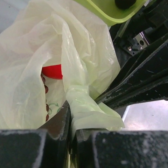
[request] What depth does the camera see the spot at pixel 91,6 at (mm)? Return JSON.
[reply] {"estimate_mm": 368}
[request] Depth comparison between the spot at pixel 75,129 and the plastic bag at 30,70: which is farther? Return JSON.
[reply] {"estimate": "plastic bag at 30,70"}
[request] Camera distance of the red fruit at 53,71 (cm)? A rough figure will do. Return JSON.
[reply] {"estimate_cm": 32}
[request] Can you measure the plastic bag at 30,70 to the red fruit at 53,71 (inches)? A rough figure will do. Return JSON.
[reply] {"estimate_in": 6}
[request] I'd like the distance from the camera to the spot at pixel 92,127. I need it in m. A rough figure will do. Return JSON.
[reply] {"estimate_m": 0.08}
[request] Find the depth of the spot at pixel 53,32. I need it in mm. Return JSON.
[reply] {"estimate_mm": 170}
